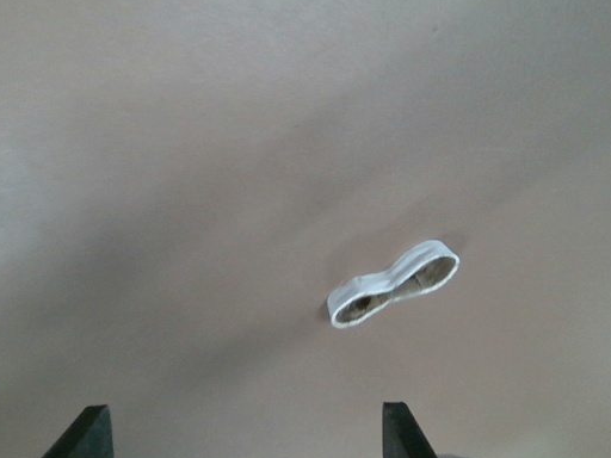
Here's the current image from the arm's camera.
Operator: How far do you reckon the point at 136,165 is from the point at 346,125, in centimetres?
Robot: 10 cm.
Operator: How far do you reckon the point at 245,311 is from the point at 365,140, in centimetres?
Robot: 11 cm.
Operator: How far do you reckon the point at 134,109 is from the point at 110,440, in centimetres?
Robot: 14 cm.
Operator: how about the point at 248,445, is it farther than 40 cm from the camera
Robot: No.
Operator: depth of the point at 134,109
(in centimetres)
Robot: 21 cm.
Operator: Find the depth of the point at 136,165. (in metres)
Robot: 0.22 m.
